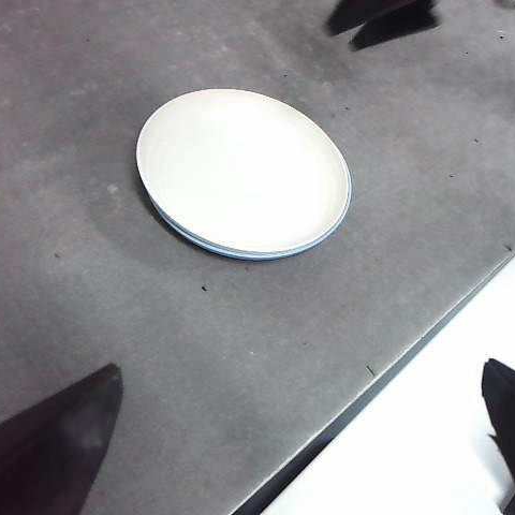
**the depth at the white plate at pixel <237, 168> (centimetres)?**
Roughly 49.0 centimeters

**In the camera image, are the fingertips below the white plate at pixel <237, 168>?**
Yes

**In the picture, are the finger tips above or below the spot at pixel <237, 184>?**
Below

